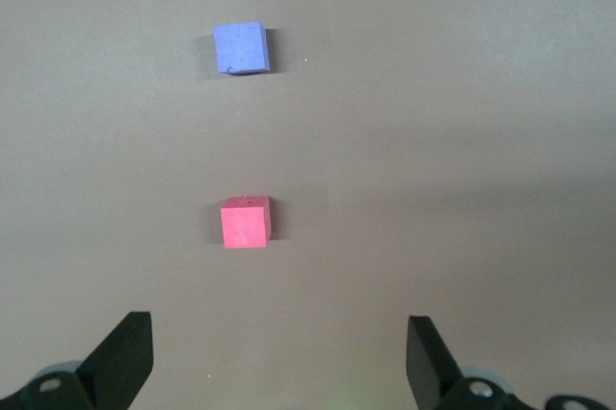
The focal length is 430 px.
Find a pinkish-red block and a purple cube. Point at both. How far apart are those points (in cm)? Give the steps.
Pinkish-red block: pixel (245, 213), depth ≈ 60.0 cm
Purple cube: pixel (240, 43), depth ≈ 55.5 cm
Difference in the image plane ≈ 22.3 cm
Depth difference = 60.0 - 55.5 = 4.5 cm
Distance = √(difference in the image plane² + depth difference²) = √(22.3² + 4.5²) = 22.7 cm
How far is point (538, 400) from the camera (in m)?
0.706
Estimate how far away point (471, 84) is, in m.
0.613
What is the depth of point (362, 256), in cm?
66.7
